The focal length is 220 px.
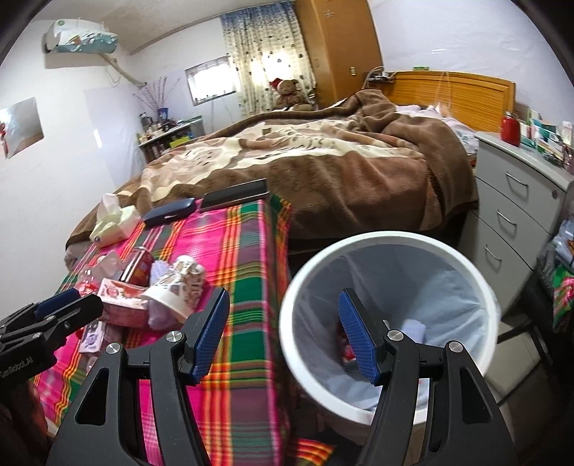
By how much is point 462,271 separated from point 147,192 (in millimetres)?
948

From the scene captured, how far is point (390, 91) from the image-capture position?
136.9 centimetres

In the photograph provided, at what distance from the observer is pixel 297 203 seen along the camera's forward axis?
631 mm

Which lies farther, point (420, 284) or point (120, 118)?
point (120, 118)

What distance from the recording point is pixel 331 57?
141.0 cm

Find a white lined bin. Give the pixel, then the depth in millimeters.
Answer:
(394, 238), 272 millimeters

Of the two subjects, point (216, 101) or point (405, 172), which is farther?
point (216, 101)

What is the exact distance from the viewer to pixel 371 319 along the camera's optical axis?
85 millimetres

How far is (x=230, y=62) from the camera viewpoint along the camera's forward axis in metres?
1.946

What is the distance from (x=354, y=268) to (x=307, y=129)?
1067 millimetres

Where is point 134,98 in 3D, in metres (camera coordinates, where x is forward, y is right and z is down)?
(1.867, -1.803, -1.725)

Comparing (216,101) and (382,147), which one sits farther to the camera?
(216,101)

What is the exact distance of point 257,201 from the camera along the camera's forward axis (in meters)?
0.444

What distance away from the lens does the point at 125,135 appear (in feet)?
5.818

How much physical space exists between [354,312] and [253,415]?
0.139 metres

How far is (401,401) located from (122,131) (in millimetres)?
2692

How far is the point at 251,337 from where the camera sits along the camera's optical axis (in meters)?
0.209

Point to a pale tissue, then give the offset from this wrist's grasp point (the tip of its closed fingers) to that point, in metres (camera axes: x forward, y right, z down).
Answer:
[412,328], offset (0.116, 0.177, 0.086)

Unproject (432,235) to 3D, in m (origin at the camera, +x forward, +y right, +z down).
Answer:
(0.630, 0.515, -0.009)
